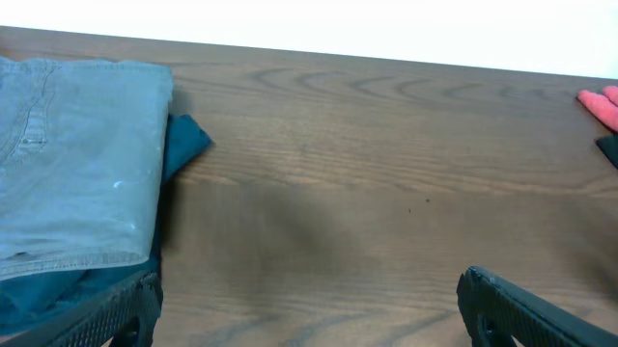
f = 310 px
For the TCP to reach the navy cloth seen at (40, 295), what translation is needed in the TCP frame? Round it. left: 26 centimeters, down: 16 centimeters, forward: 14 centimeters
